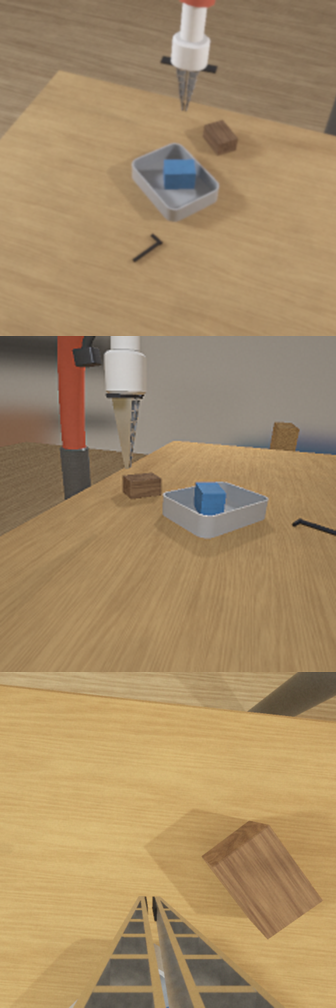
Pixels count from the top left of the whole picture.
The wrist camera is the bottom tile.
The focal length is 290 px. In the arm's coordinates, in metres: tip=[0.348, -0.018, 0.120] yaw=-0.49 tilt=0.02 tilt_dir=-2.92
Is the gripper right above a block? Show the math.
Block: pixel (262, 877)
Where the gripper would land: (145, 868)
Error right in the image ≈ 0.079 m
Error up in the image ≈ 0.003 m
Image right, in the arm's axes = (cos(yaw), sin(yaw)) = (cos(-0.49), sin(-0.49)) = (0.882, -0.471)
Image up, in the arm's axes = (-sin(yaw), cos(yaw)) = (0.471, 0.882)
Move = error right · image right + error up · image up = 0.079 · (0.882, -0.471) + 0.003 · (0.471, 0.882) = (0.071, -0.035) m
Goal = tip + move = (0.348, -0.018) + (0.071, -0.035) = (0.419, -0.053) m
Length of the move = √(0.071² + (-0.035)²) = 0.079 m
Lined up (within 0.02 m)? 0.079 ≥ 0.02, so no
